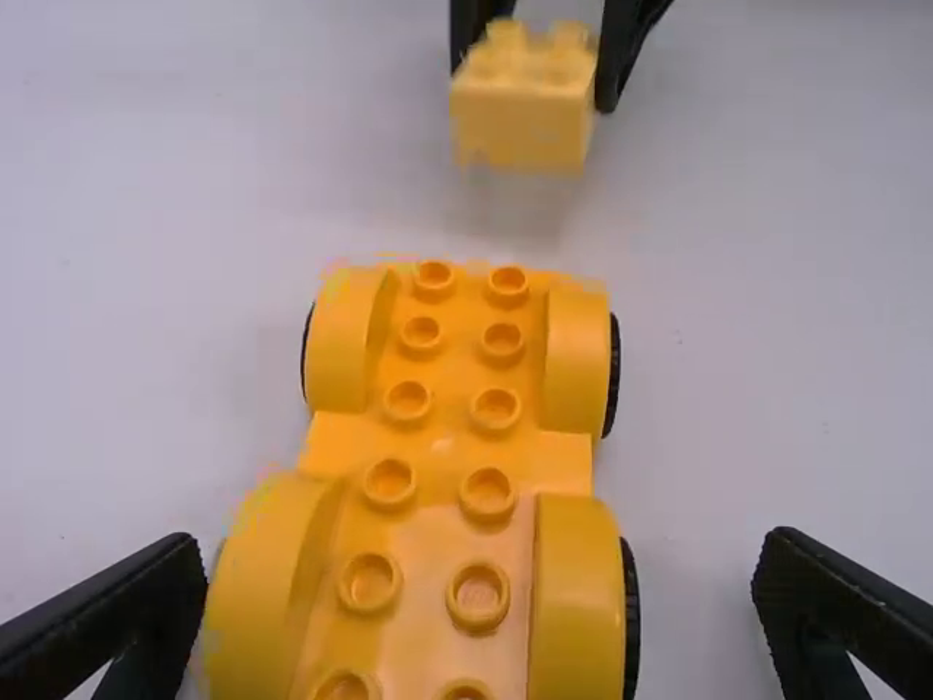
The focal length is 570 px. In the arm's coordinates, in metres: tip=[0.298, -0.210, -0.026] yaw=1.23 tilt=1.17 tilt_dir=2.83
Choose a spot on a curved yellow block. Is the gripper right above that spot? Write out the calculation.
Curved yellow block: pixel (578, 598)
Where the gripper would land: (481, 562)
Gap right in the picture ≈ 0.013 m
Gap up in the picture ≈ -0.011 m
Picture right, in the arm's axes = (cos(yaw), sin(yaw)) = (cos(1.23), sin(1.23)) = (0.334, 0.942)
Picture up, in the arm's axes = (-sin(yaw), cos(yaw)) = (-0.942, 0.334)
Move = gap right × picture right + gap up × picture up = 0.013 × (0.334, 0.942) + (-0.011) × (-0.942, 0.334) = (0.015, 0.009) m
Goal = tip + move = (0.298, -0.210) + (0.015, 0.009) = (0.313, -0.201) m
Distance to move = √(0.015² + 0.009²) = 0.017 m
Lined up (within 0.02 m)? 0.017 < 0.02, so yes
